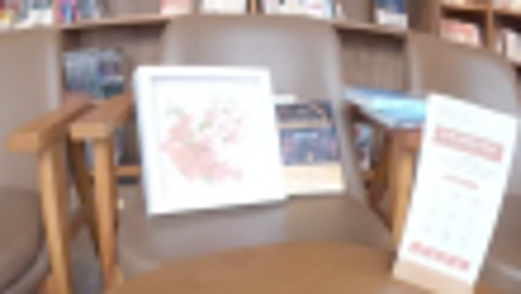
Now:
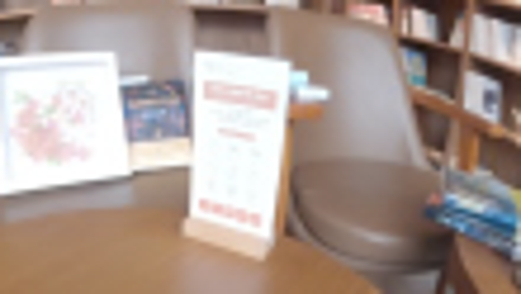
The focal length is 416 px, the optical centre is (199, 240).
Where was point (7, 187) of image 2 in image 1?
[158, 206]
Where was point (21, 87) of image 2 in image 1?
[173, 100]
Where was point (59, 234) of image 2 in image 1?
[264, 270]
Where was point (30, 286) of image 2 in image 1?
out of view
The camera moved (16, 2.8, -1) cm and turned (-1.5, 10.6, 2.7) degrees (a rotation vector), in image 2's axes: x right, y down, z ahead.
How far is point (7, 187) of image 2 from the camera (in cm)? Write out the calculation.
Match in image 1: (158, 206)
Lens distortion: too large to triangulate
Estimated depth ~ 75.9 cm
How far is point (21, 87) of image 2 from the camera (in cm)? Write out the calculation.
Match in image 1: (173, 100)
Lens distortion: too large to triangulate
Estimated depth ~ 76.0 cm
